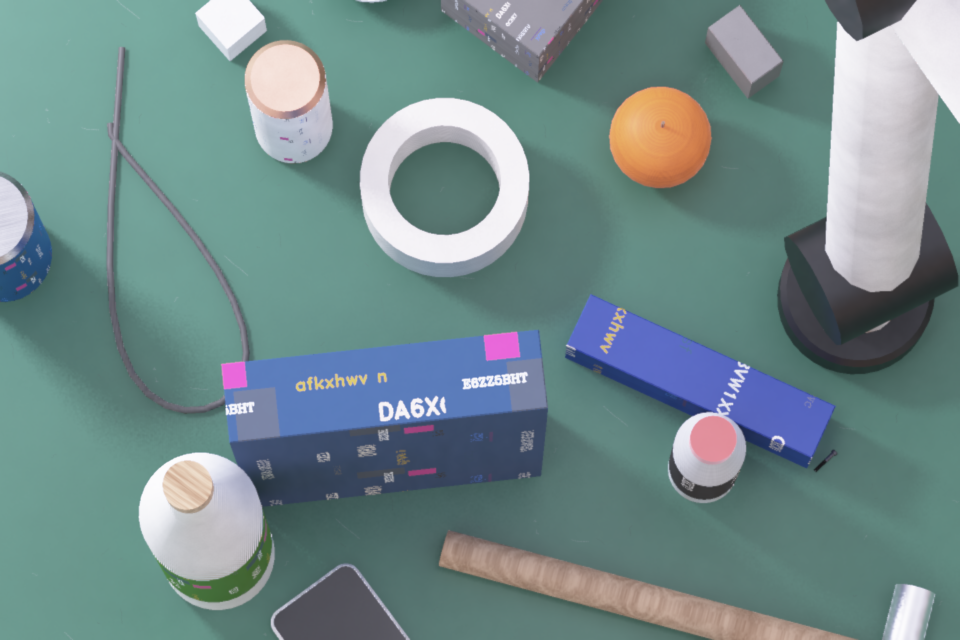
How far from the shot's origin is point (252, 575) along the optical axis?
2.643m

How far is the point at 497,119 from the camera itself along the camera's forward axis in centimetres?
273.9

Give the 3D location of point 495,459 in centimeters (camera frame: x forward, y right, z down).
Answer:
(264.9, 1.0, 9.1)

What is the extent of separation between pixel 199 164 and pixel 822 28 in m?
0.438

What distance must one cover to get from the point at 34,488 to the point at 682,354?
445mm

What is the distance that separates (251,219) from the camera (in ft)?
9.103

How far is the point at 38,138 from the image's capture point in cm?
278.5

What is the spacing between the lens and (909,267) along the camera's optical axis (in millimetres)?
2589

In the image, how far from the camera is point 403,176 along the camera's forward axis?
2.781 metres

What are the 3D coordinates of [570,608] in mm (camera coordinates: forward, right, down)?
(2724, 61, 193)

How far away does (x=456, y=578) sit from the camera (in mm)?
2727

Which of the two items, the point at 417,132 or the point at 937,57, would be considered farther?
the point at 417,132

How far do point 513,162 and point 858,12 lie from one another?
0.641 metres

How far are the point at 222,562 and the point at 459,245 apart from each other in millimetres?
311

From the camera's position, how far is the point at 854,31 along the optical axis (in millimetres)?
2150

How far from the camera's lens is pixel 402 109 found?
107.89 inches

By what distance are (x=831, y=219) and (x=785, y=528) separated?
285mm

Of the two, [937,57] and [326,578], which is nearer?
[937,57]

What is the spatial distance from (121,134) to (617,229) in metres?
0.346

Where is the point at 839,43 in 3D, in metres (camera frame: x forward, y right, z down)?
(2.268, 0.200, -0.154)
